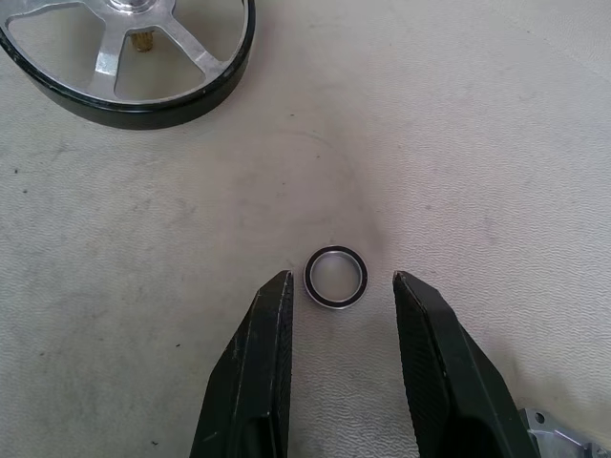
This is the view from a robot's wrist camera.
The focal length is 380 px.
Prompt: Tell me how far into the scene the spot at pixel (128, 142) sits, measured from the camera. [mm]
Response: 130 mm

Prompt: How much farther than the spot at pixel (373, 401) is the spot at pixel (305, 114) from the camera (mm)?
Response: 37 mm

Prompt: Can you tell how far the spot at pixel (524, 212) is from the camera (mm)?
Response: 129 mm

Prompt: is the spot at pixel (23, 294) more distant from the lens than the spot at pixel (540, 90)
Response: no

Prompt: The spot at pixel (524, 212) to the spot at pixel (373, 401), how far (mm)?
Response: 82 mm

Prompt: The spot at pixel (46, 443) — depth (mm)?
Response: 94 mm

